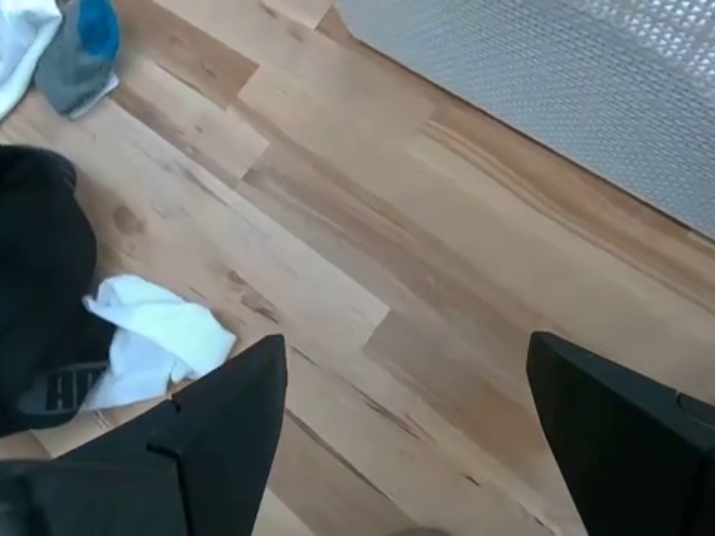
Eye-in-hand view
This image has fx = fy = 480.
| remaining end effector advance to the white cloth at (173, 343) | 173 mm |
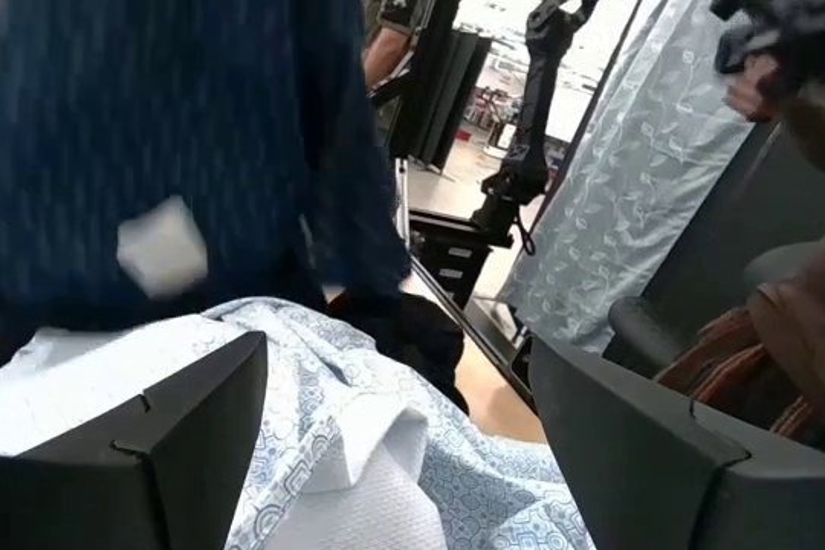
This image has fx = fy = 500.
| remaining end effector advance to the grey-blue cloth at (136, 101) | 179 mm |
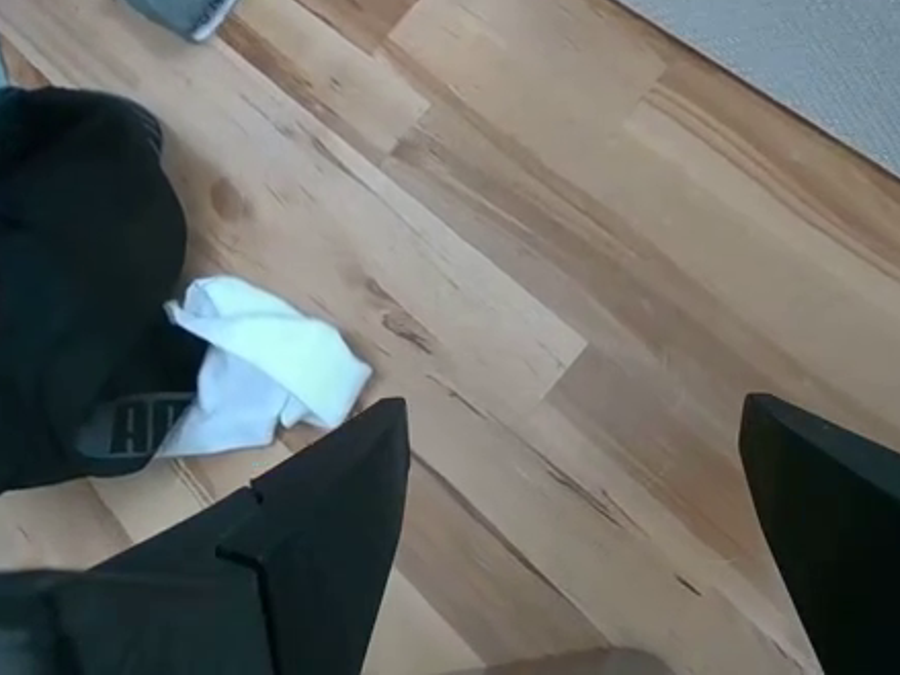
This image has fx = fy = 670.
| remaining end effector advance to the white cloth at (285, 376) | 180 mm |
